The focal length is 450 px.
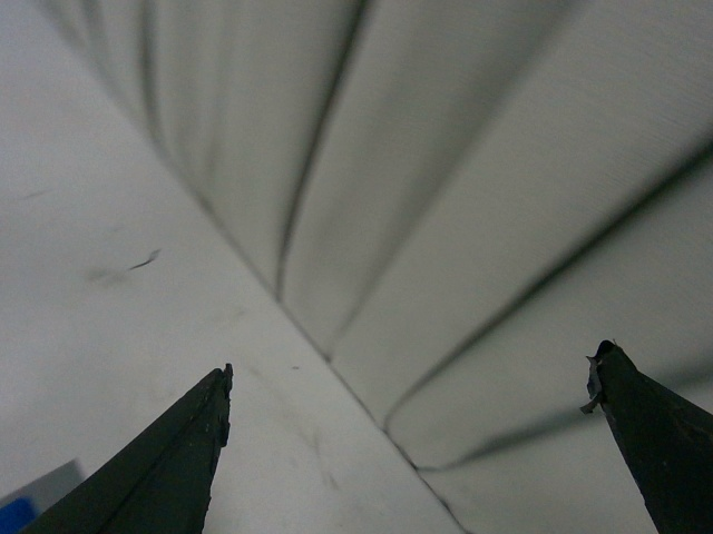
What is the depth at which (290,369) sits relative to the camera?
41.4cm

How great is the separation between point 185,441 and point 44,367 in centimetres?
33.4

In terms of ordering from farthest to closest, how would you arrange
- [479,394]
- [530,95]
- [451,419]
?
[451,419] → [479,394] → [530,95]

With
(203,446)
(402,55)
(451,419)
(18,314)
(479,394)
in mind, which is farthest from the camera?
(18,314)

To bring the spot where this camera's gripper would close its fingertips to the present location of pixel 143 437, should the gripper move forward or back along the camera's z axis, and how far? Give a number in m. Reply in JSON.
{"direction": "back", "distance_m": 0.023}

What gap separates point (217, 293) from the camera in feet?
1.43

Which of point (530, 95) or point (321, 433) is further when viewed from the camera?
point (321, 433)

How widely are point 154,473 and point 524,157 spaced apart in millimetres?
164

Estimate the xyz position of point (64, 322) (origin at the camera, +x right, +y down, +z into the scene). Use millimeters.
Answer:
(-241, 41, 362)

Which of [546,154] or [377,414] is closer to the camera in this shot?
[546,154]

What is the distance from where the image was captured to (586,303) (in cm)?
18.6

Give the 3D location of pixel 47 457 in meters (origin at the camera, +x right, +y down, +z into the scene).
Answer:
(-0.213, 0.128, 0.302)

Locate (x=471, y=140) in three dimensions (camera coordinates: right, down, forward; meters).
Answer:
(0.050, -0.057, 0.192)

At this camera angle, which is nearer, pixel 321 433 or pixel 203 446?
pixel 203 446

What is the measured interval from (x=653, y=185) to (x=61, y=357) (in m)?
0.40

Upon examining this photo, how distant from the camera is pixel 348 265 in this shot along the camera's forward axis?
0.32 m

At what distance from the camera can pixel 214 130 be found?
14.77 inches

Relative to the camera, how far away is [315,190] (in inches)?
11.87

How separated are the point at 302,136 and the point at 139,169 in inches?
11.49

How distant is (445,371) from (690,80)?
19.5 cm

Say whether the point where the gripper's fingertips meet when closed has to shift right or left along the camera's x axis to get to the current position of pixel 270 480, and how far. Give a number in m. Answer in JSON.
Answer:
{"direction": "left", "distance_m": 0.076}

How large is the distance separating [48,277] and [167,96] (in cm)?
19.5

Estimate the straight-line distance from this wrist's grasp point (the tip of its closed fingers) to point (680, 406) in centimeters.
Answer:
5.5

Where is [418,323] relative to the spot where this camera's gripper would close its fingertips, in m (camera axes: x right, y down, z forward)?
(0.029, 0.008, 0.170)

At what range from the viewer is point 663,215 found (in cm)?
15.4

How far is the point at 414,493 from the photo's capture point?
0.38m

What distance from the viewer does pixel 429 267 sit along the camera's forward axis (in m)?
0.24
